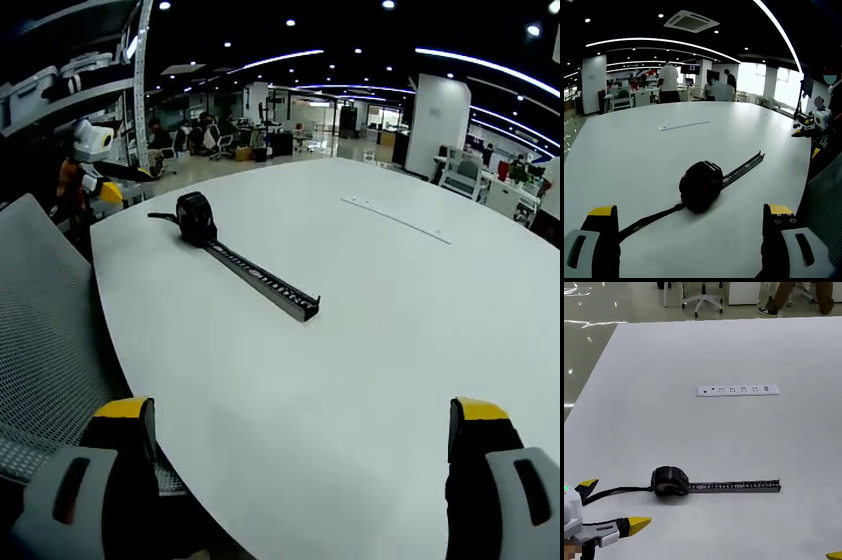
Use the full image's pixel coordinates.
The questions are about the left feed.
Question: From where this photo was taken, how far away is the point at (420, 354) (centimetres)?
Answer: 24.2 cm

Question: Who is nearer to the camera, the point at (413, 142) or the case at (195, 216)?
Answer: the case at (195, 216)

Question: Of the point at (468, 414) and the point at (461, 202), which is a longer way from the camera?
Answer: the point at (461, 202)

